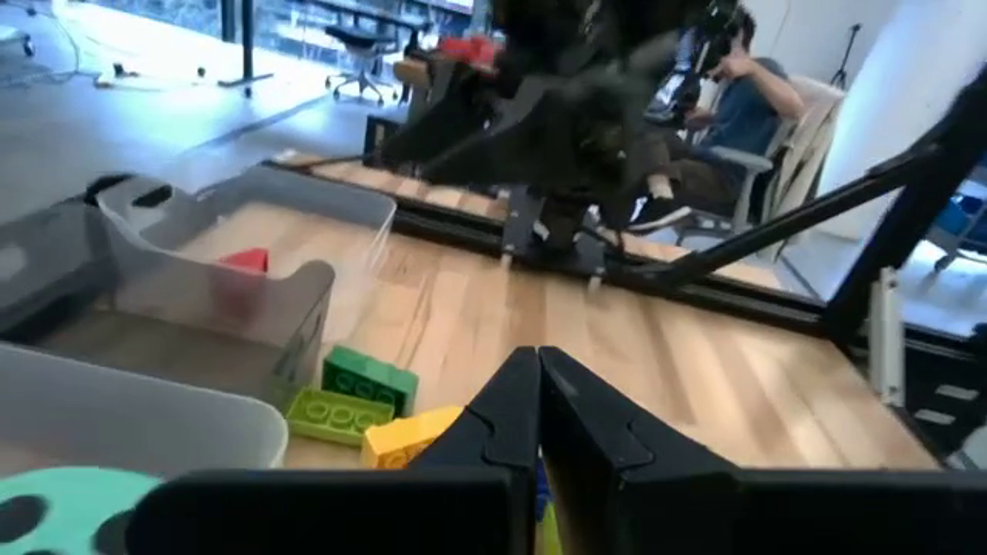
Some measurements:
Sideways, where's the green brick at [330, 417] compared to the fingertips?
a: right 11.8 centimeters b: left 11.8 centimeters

b

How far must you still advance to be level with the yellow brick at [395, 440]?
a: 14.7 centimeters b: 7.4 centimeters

a

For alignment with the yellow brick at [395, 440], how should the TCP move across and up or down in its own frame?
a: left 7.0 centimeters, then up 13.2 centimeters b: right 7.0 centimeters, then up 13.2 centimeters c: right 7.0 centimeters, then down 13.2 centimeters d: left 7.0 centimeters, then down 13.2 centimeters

d

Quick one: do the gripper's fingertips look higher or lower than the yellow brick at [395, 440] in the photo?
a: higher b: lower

a

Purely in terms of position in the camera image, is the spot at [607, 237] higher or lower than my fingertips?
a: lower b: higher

b

